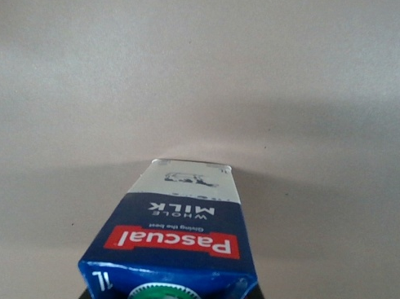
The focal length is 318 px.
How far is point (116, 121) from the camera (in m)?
0.292
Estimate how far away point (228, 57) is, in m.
0.274
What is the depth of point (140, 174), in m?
0.304
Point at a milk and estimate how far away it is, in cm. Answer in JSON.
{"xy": [176, 229], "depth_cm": 14.4}
